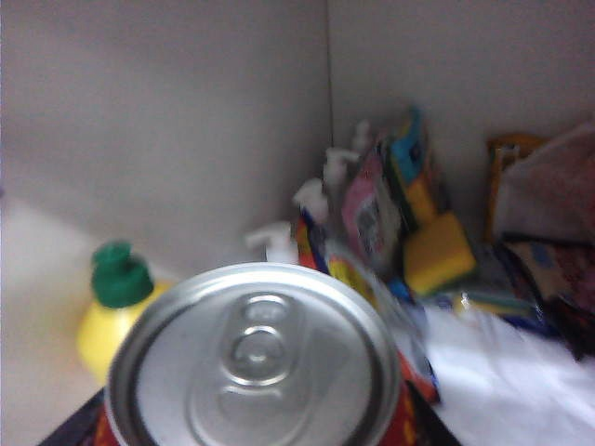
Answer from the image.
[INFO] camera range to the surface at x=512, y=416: 0.347 m
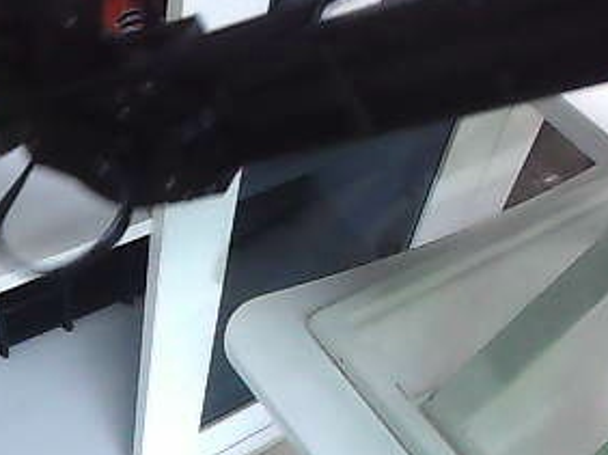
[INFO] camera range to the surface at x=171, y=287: 0.806 m
